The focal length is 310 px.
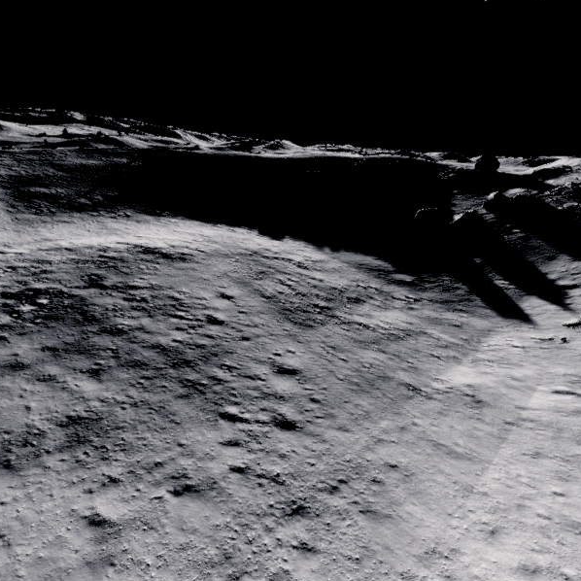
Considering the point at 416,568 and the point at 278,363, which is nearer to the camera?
the point at 416,568

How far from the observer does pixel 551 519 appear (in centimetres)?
920

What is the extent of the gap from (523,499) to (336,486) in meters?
5.98

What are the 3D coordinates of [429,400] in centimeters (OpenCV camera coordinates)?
(649, 513, 1431)

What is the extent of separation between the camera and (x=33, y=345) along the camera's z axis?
14993 mm

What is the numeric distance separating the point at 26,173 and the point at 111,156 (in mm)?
15960

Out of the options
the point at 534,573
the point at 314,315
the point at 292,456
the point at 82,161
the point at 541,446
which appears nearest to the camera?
the point at 534,573

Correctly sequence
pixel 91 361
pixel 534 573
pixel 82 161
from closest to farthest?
pixel 534 573 → pixel 91 361 → pixel 82 161

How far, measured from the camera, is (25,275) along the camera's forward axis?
21077mm

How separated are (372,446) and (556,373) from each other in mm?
11575

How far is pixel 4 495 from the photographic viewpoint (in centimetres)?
908

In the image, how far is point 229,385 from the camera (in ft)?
45.8

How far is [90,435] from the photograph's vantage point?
1113cm

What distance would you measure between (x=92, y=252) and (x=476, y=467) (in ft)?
94.4

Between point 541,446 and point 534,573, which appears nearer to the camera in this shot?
point 534,573

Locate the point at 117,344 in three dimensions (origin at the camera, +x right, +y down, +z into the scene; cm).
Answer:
(-856, 268, 1560)

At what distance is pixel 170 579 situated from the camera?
25.2 feet

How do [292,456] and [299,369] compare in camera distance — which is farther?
[299,369]

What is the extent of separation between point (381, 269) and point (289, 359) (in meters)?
16.7

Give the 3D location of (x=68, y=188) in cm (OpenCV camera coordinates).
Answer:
(-2938, -1343, 4183)

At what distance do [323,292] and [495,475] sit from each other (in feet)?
48.3

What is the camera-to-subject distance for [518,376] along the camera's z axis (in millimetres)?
15835

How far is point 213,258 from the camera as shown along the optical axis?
26.4 m
